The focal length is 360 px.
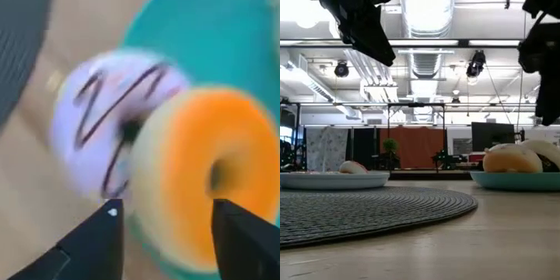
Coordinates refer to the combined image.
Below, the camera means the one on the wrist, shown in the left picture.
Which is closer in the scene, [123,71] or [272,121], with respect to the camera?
[123,71]

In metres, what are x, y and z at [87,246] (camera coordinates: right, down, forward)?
(-0.011, 0.021, 0.072)

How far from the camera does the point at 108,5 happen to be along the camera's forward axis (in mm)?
235

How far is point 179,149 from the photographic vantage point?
0.434ft

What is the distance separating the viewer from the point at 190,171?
13.4cm

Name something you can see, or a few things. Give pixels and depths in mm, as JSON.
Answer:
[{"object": "donuts", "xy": [169, 153], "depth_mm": 131}, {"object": "tilted orange donut", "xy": [209, 176], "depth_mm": 143}]

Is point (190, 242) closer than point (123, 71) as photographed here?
Yes

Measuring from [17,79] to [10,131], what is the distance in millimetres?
36

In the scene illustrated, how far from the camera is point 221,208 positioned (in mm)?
99

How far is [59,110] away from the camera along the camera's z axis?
165mm

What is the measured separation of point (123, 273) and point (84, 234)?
5.90 inches

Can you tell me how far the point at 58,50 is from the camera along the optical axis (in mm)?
242

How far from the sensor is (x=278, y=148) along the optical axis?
155 mm

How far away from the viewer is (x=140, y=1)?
229 millimetres

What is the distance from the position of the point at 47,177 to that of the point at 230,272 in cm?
16.9

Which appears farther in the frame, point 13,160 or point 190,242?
point 13,160

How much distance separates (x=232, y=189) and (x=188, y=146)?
0.032 m

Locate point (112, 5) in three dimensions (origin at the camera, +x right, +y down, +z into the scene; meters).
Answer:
(-0.017, -0.086, 0.234)
